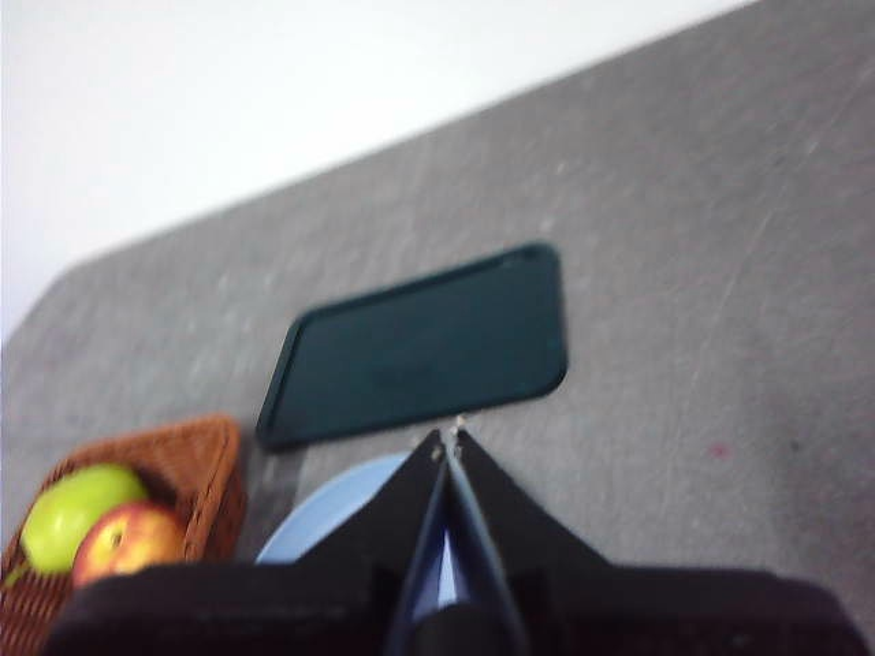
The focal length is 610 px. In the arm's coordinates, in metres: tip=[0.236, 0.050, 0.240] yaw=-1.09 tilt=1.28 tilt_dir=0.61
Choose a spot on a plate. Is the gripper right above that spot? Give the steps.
Plate: at (330, 513)
Spot straight below the gripper: below the picture
Offset right in the picture ≈ -0.173 m
Offset up in the picture ≈ 0.161 m
Picture right, in the arm's axes = (cos(yaw), sin(yaw)) = (cos(-1.09), sin(-1.09)) = (0.462, -0.887)
Picture up, in the arm's axes = (-sin(yaw), cos(yaw)) = (0.887, 0.462)
Move = offset right · picture right + offset up · picture up = -0.173 · (0.462, -0.887) + 0.161 · (0.887, 0.462) = (0.063, 0.228) m
Target = tip + move = (0.236, 0.050) + (0.063, 0.228) = (0.299, 0.278) m
Distance to move = √(0.063² + 0.228²) = 0.237 m
Lined up (within 0.02 m)? 0.237 ≥ 0.02, so no
